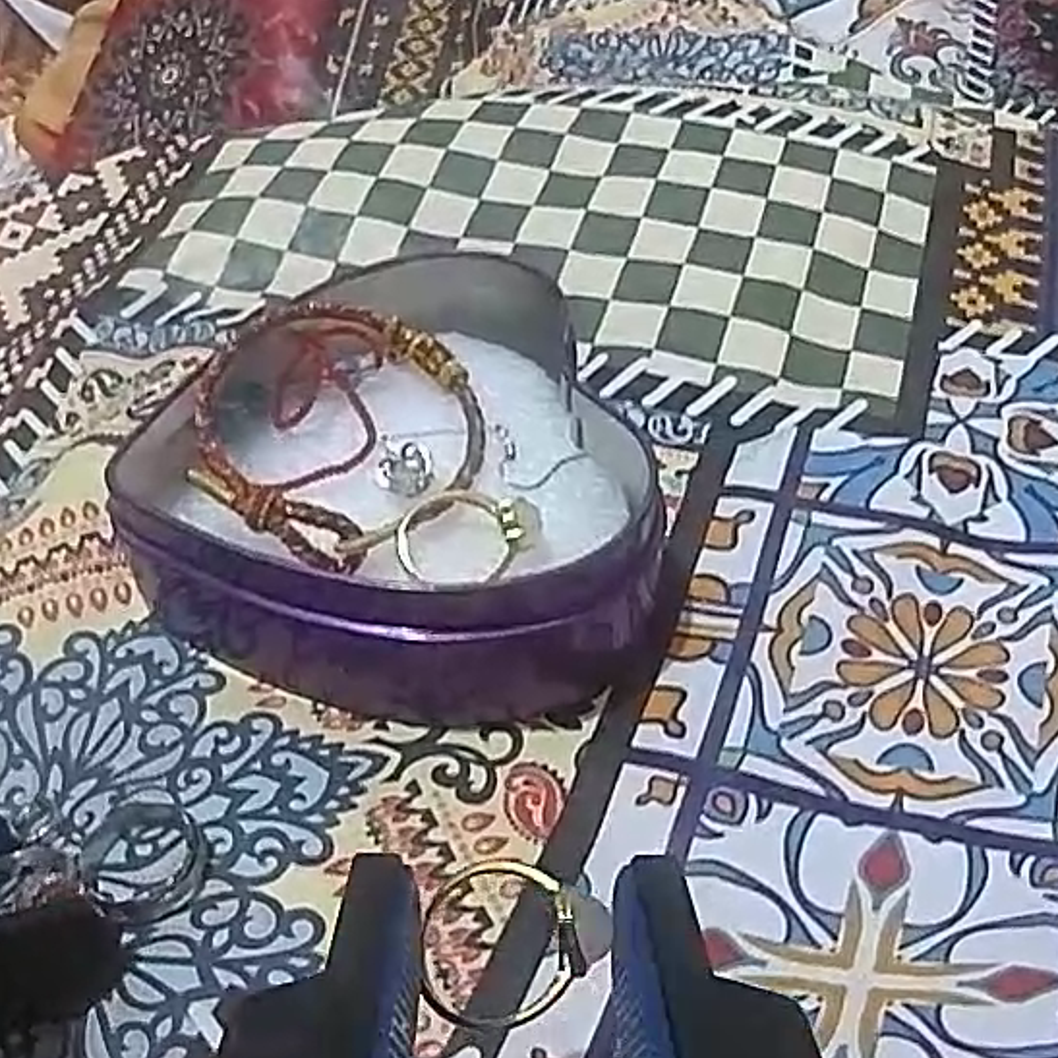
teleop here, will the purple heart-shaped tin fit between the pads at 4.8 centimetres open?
No
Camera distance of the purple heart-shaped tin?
The z-distance from the camera to the purple heart-shaped tin is 19.7 centimetres.
